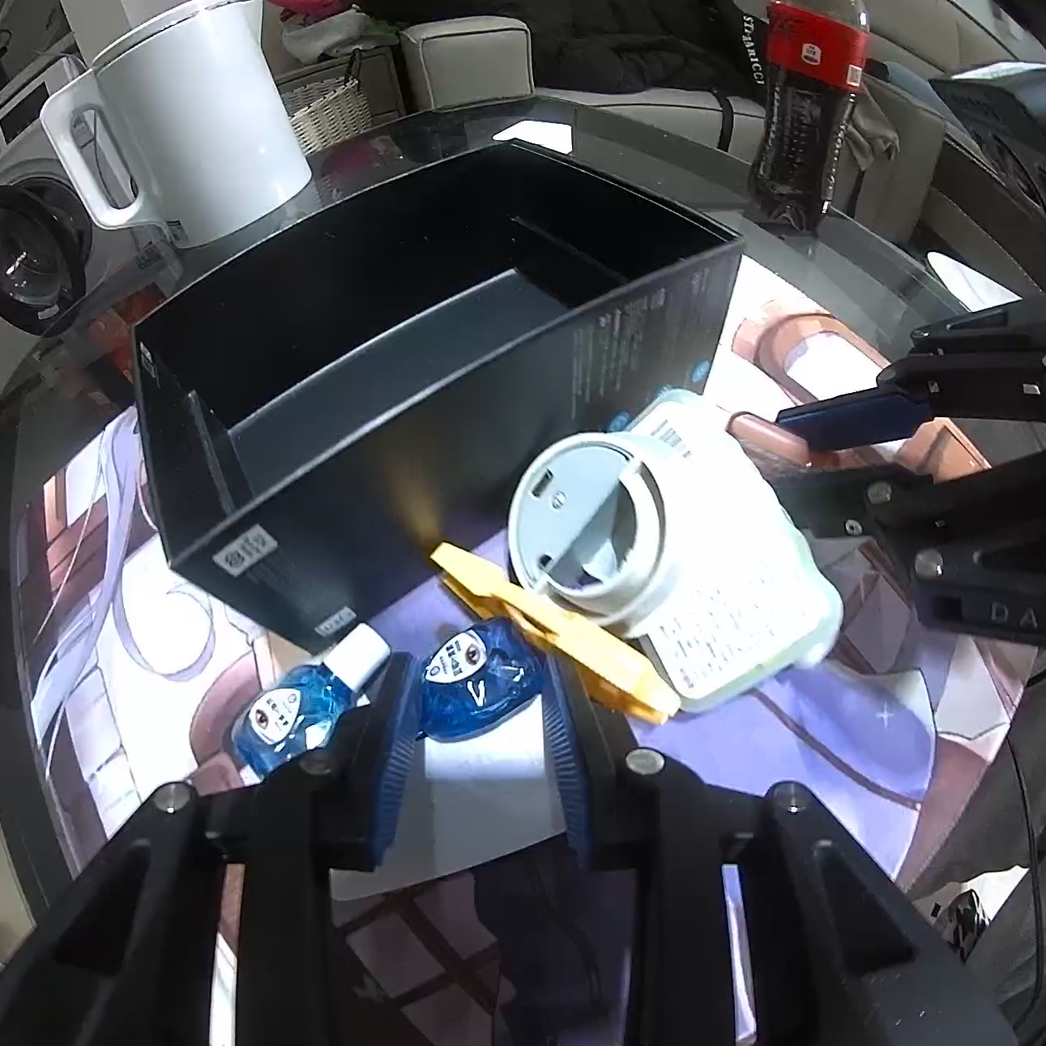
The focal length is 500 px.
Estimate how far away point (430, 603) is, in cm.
15.4
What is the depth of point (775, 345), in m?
0.19
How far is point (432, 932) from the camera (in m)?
0.11
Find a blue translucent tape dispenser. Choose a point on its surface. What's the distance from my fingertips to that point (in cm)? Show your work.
Where the fingertips would meet: at (483, 669), depth ~ 13.1 cm
Blue translucent tape dispenser: at (480, 689), depth ~ 12.3 cm
Ahead = object depth - fingertip depth = 12.3 - 13.1 = -0.8 cm
Right of the fingertips ~ -0.1 cm
Down from the fingertips ~ 0.3 cm
Total distance = sqrt(ahead**2 + right**2 + down**2) = sqrt((-0.8)**2 + (-0.1)**2 + 0.3**2) = 0.9 cm
